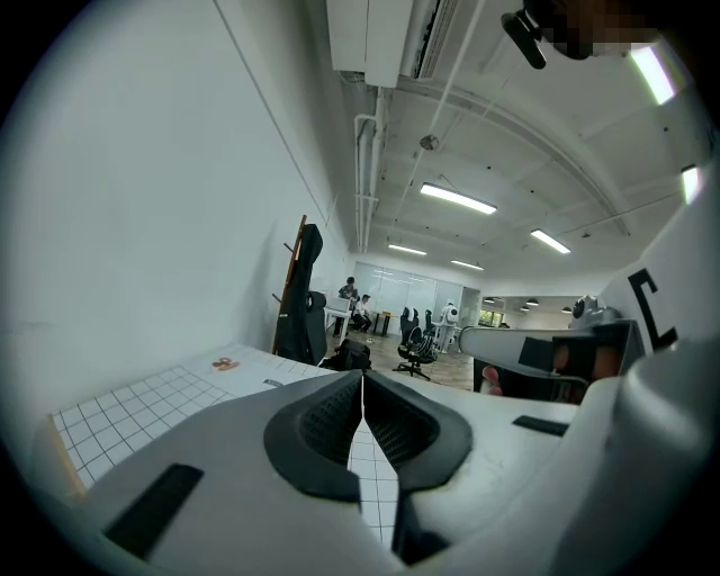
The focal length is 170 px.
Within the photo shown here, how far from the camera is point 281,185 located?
3.579 ft

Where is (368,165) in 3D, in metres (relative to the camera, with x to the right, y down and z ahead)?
(0.076, -1.556, 1.928)

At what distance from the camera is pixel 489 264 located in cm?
501.3

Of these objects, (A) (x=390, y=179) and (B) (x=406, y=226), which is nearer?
(A) (x=390, y=179)

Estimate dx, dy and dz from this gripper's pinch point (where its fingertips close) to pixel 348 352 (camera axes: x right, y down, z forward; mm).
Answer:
(-108, 416, 1023)

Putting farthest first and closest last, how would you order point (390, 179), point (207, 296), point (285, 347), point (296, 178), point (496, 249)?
point (496, 249), point (390, 179), point (296, 178), point (285, 347), point (207, 296)

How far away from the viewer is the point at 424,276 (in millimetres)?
5081

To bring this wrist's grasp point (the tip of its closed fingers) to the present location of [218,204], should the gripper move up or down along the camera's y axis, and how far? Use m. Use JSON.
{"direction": "up", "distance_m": 0.439}

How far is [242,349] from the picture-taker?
33.02 inches

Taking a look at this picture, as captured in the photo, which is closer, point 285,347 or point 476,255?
point 285,347

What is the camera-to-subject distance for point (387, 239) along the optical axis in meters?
5.211

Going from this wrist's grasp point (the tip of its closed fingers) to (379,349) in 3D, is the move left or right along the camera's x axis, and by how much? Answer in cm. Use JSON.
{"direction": "right", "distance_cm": 39.6}

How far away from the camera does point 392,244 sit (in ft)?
17.057

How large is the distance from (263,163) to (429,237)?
5.094m

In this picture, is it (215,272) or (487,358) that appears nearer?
(487,358)

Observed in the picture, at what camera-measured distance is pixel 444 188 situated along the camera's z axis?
2025mm

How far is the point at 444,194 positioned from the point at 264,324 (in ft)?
8.745

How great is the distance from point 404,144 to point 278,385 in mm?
3241

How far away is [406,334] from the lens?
8.829ft

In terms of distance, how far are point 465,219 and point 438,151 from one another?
7.735 feet

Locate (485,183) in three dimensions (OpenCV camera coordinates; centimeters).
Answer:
(230.7, -191.7, 248.5)

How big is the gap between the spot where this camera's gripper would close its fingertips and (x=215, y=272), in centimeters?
95.8

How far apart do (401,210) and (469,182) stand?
2113 millimetres

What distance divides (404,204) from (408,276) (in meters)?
2.124

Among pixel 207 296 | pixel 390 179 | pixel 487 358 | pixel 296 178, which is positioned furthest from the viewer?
pixel 390 179

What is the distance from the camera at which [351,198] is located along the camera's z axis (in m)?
3.752

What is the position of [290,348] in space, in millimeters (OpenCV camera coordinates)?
(-499, 436, 1088)
